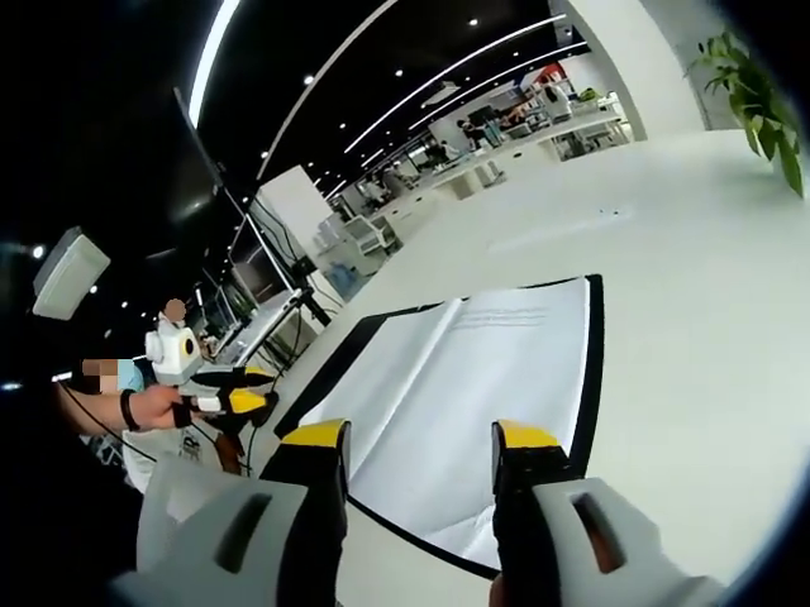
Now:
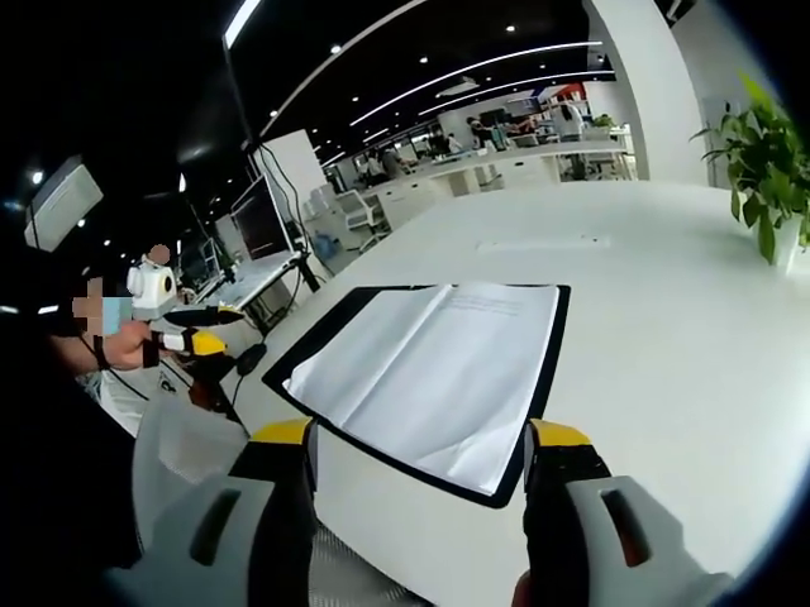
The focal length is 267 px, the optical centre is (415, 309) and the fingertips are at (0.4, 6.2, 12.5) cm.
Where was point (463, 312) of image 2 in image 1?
[478, 331]
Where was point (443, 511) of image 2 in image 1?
[461, 592]
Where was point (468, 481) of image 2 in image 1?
[491, 559]
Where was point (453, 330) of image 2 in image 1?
[468, 354]
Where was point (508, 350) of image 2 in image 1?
[538, 370]
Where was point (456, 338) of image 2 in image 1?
[472, 365]
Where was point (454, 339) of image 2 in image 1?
[470, 366]
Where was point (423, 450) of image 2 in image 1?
[438, 522]
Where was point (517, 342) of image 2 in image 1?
[548, 354]
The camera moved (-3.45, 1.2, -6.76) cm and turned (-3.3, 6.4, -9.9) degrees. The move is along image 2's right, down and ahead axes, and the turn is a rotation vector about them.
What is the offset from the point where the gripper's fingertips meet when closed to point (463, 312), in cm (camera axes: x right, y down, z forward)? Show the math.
Same point in image 1: (478, 331)
Lens distortion: small
With the camera's turn undone = (478, 331) rotated by (3.3, -6.4, 9.9) degrees = (444, 323)
Parallax in x = 444 - 463 = -19 px
Pixels from centre = 444 - 415 = 29 px
Depth = (focal length × move right - pixels from centre × move ahead) / parallax = (267 × (-3.45) - 29 × (-6.76)) / (-19) = (-921.15 - (-196.04)) / (-19) = -725.11 / (-19) = 38.2 cm
Right of the camera ≈ 7.0 cm
Down from the camera ≈ 0.5 cm
Offset = (right, down, depth) - fingertips = (7.0, 0.5, 38.2) - (0.4, 6.2, 12.5) = (6.6, -5.7, 25.7) cm
Between the fingers? no
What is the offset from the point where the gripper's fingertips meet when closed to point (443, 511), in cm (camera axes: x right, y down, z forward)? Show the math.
Same point in image 1: (461, 592)
Lens distortion: too large to triangulate
Depth ≈ 17.5 cm
Right of the camera ≈ 2.3 cm
Down from the camera ≈ 16.8 cm
Offset = (right, down, depth) - fingertips = (2.3, 16.8, 17.5) - (0.4, 6.2, 12.5) = (1.9, 10.6, 5.0) cm
Between the fingers? no
